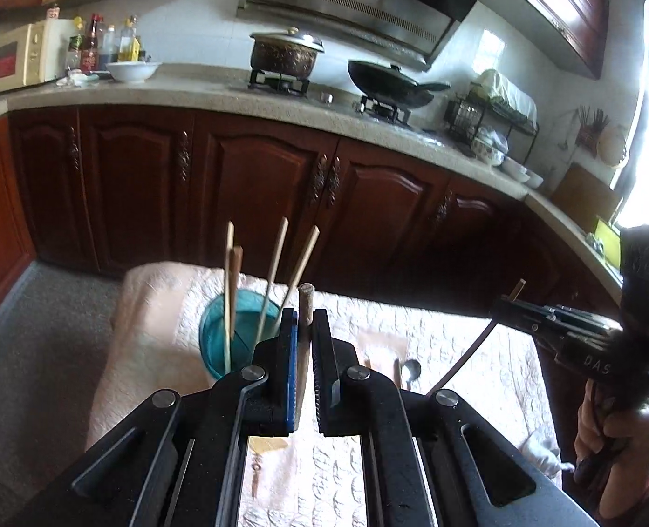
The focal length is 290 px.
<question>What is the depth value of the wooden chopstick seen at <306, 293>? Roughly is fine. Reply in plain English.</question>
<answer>Close to 116 millimeters.</answer>
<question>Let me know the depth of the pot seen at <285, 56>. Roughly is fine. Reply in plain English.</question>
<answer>I'd estimate 698 millimeters.</answer>
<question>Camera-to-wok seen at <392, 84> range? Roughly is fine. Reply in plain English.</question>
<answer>I'd say 781 millimeters.</answer>
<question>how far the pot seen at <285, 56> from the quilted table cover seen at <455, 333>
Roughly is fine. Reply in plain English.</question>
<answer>About 869 millimeters, straight-line.</answer>
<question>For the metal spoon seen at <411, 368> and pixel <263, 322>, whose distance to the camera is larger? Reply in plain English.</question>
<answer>The metal spoon seen at <411, 368> is deeper.</answer>
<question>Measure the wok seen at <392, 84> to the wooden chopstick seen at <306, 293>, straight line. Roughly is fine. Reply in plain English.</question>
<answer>Close to 918 millimeters.</answer>
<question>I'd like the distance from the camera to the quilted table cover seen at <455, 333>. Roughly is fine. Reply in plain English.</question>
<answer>The depth is 526 millimeters.</answer>
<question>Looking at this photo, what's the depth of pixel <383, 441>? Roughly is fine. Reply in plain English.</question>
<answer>The camera is 56 millimeters from pixel <383, 441>.</answer>
